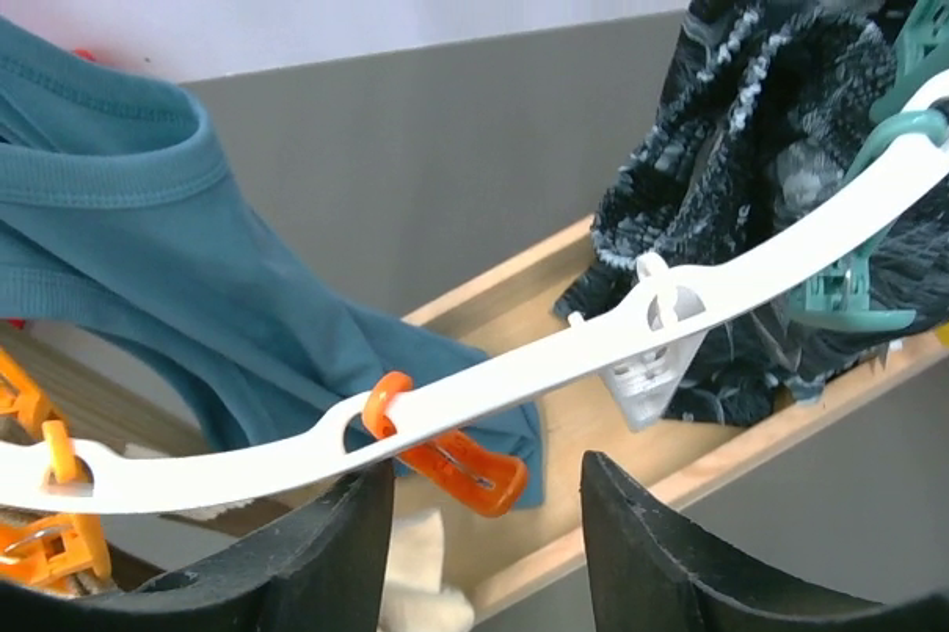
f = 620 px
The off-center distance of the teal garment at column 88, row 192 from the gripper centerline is 137 mm to the left.
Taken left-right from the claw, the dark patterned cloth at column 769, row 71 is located 94 mm to the right.
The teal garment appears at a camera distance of 207 mm.
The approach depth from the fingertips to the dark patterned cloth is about 131 mm.
